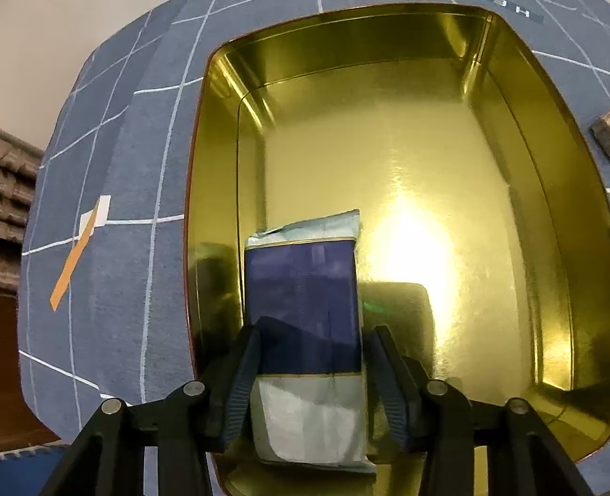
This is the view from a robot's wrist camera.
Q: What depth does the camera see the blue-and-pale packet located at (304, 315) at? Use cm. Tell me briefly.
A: About 12.3cm.
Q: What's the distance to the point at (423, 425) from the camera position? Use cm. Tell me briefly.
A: Around 6.1cm.
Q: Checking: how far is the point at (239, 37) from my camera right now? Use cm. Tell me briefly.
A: About 13.1cm from the camera.
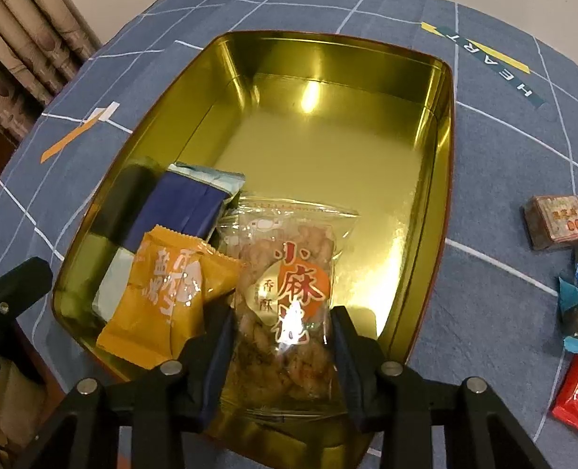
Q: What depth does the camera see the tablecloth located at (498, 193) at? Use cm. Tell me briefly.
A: About 15.9cm.
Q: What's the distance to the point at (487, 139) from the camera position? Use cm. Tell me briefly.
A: Around 17.5cm.
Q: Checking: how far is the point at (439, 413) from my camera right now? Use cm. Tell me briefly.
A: About 6.2cm from the camera.
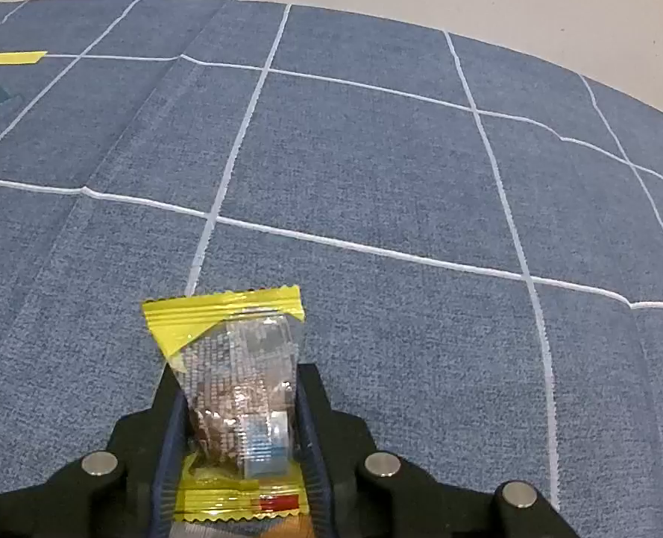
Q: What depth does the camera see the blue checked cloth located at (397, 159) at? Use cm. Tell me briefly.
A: About 21.0cm.
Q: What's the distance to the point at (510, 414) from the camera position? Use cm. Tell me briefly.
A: Around 13.7cm.
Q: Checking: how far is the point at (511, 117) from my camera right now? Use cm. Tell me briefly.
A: About 25.8cm from the camera.
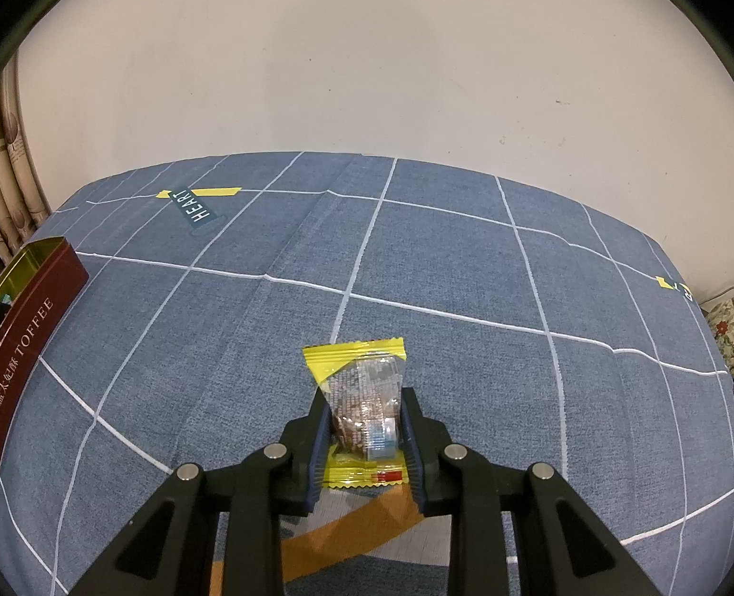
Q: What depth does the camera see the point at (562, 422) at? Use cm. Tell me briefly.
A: About 11.5cm.
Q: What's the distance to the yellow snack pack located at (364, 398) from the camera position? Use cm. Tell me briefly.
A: Around 10.4cm.
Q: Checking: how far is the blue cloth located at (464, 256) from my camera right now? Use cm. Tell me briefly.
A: About 20.5cm from the camera.
